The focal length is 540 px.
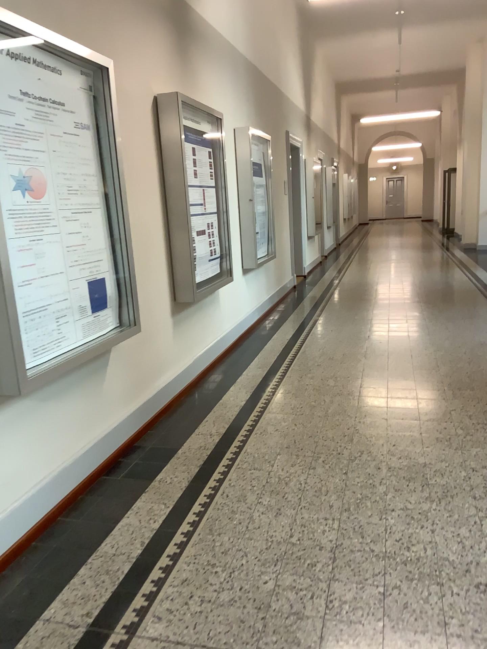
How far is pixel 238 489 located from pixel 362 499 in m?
0.62

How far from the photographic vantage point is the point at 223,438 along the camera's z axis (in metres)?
3.35

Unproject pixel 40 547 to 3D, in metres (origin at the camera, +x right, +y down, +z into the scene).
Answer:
(-0.89, 0.98, 2.36)

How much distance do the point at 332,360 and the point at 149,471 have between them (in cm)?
232

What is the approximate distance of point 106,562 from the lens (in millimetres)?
2242

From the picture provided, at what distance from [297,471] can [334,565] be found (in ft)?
2.53

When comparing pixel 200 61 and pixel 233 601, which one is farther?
pixel 200 61

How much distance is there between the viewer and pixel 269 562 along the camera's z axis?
2182 millimetres

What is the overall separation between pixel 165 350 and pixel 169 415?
0.47 metres

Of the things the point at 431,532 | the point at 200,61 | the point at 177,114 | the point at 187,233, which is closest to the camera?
the point at 431,532

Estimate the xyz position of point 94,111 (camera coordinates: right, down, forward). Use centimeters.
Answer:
(-79, -111, 285)

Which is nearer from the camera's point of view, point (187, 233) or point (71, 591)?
point (71, 591)

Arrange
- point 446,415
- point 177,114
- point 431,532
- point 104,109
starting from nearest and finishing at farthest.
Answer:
point 431,532
point 104,109
point 446,415
point 177,114

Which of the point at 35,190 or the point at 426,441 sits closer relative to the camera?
the point at 35,190

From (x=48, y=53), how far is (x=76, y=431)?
1.81m

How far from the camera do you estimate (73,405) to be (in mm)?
2771

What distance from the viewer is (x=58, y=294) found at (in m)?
2.53

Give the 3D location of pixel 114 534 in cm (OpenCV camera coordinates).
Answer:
(-58, 95, 243)

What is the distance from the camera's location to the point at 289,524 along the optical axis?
7.97 feet

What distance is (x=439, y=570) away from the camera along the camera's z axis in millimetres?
2088

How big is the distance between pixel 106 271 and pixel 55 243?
46cm

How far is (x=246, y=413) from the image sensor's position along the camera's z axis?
3732 mm

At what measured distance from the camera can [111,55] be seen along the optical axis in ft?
10.4
